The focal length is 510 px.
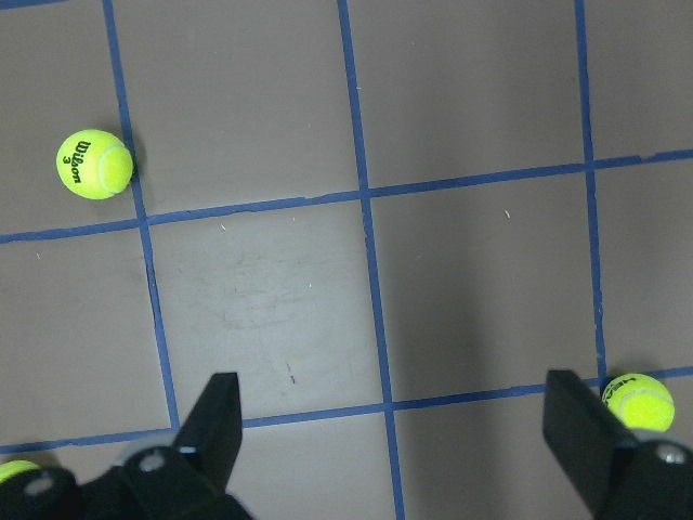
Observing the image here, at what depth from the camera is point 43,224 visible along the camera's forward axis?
53.7 centimetres

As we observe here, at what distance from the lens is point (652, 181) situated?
536 millimetres

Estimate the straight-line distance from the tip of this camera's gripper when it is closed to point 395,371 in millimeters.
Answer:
409

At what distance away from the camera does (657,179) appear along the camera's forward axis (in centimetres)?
53.6

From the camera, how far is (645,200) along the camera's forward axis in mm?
538

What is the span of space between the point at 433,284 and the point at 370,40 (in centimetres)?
26.2

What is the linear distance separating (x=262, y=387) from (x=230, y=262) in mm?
142

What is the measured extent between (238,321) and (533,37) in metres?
0.429

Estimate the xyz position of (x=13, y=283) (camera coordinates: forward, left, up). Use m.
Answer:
(0.544, 0.368, -0.027)

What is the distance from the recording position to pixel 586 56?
20.53 inches

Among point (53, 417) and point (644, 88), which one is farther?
point (53, 417)

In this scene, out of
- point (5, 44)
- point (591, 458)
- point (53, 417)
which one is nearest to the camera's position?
point (591, 458)

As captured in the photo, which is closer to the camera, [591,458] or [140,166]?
[591,458]

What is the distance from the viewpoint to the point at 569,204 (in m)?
0.538

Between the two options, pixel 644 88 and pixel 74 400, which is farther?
pixel 74 400

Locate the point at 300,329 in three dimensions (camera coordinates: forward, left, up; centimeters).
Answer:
(55.2, 6.0, -7.8)

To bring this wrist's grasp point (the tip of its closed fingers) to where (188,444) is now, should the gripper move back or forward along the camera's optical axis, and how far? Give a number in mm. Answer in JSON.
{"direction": "back", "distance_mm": 50}

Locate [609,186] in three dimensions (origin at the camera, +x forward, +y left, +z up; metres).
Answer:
(0.536, -0.269, 0.076)

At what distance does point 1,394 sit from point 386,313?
43.5 centimetres

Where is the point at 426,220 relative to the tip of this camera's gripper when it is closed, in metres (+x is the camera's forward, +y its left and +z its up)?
(0.380, -0.064, 0.079)

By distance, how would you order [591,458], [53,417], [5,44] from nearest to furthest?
[591,458]
[5,44]
[53,417]

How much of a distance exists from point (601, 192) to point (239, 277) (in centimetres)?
39.6

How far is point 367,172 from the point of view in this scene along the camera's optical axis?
1.750 ft

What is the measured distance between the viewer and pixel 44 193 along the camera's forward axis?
1.750 ft

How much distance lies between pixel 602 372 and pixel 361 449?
28.1 centimetres

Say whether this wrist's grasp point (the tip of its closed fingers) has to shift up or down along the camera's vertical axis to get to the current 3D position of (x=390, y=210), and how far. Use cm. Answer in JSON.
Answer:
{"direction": "up", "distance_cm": 8.9}

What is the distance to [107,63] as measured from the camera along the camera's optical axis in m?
0.519
